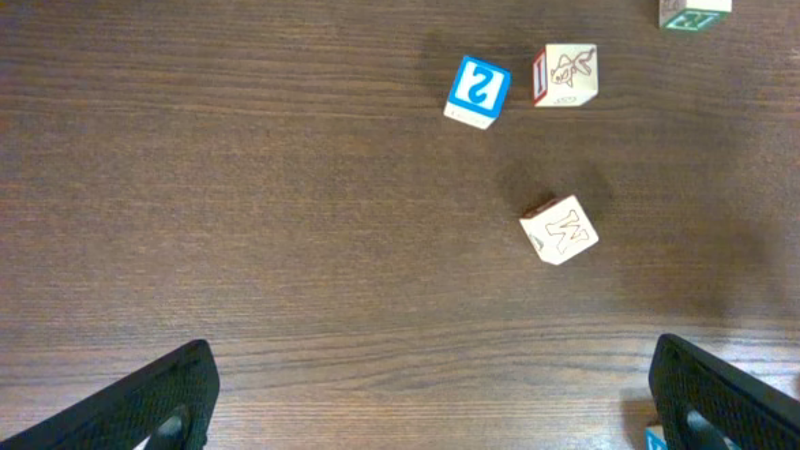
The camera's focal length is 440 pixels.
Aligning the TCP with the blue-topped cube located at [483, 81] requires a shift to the right.
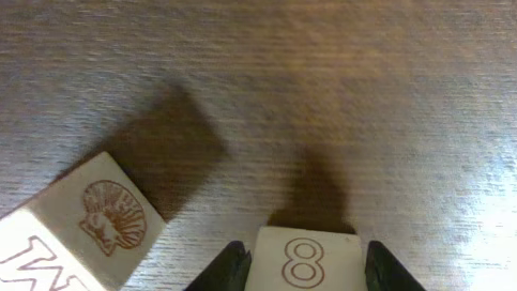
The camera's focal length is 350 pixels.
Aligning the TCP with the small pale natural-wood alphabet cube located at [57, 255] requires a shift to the left.
